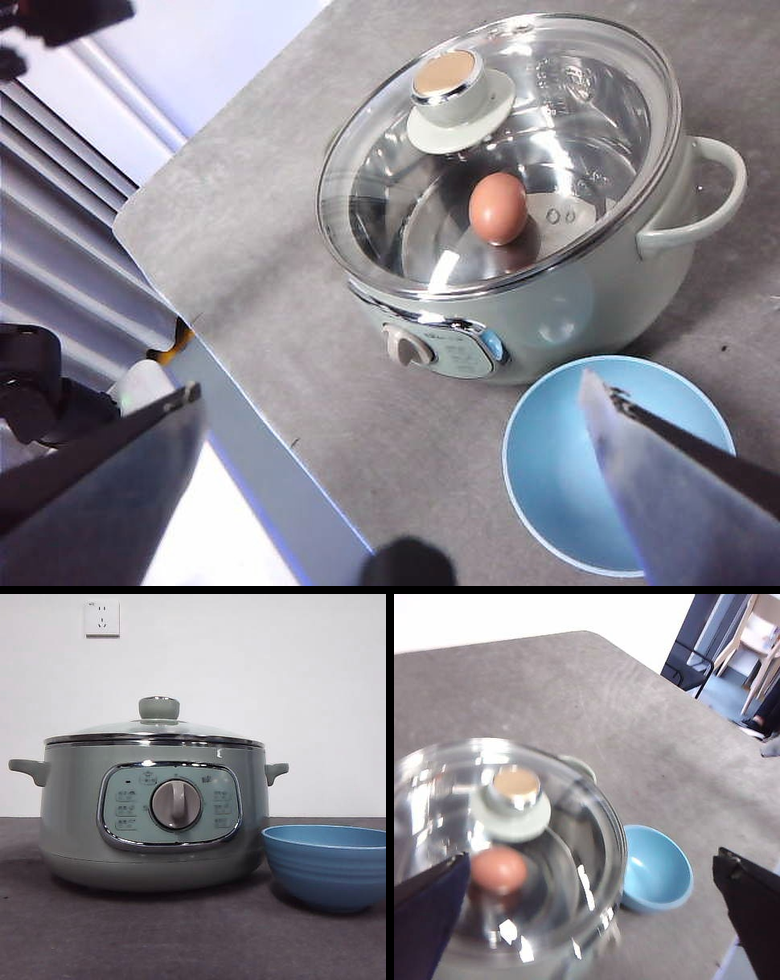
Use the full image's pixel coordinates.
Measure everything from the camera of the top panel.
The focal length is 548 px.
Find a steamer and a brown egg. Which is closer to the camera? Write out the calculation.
Steamer: at (524, 294), depth: about 29.6 cm
Brown egg: at (498, 208), depth: about 38.1 cm
Comparison: 29.6 < 38.1
Answer: steamer
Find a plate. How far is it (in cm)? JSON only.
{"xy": [555, 470], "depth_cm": 34.5}
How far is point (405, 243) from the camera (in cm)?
43.7
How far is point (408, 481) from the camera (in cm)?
40.2
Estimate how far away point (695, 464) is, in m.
0.09
